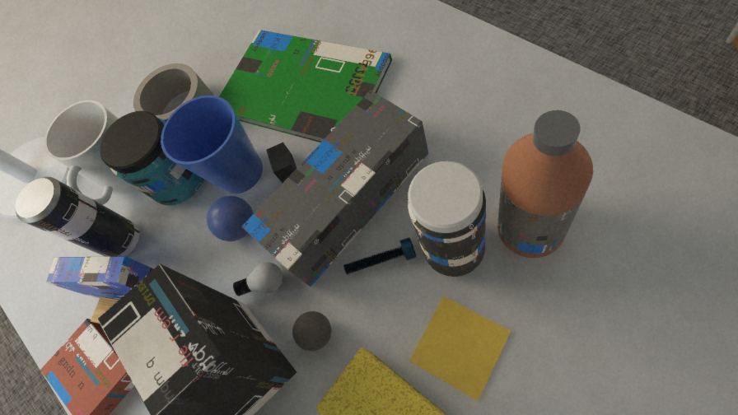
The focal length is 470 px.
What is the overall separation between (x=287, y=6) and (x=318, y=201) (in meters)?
0.39

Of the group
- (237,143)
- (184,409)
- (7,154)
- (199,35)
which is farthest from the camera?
(199,35)

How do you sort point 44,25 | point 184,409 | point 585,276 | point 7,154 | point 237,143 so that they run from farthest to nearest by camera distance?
point 44,25 > point 7,154 > point 237,143 > point 585,276 > point 184,409

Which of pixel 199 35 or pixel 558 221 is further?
pixel 199 35

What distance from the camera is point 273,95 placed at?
2.055ft

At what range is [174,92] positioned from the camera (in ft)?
2.23

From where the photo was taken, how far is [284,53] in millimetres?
652

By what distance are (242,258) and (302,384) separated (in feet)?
0.54

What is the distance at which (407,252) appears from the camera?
48.9 cm

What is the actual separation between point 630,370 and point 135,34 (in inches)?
32.64

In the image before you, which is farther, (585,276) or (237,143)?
(237,143)

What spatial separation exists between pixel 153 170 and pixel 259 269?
0.17 meters

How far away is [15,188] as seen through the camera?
662mm

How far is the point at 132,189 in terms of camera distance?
0.62m

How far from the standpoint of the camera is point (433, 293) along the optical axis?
0.49 meters

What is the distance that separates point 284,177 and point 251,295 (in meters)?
0.15

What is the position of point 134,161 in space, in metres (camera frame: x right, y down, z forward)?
(-0.260, -0.051, 0.515)

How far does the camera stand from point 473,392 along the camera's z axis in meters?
0.44

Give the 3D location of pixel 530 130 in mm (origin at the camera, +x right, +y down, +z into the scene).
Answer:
(187, -89, 538)

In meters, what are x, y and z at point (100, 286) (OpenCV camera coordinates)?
(-0.293, 0.086, 0.508)

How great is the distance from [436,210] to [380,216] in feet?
0.56

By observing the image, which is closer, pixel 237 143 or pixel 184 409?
pixel 184 409

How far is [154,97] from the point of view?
0.66m
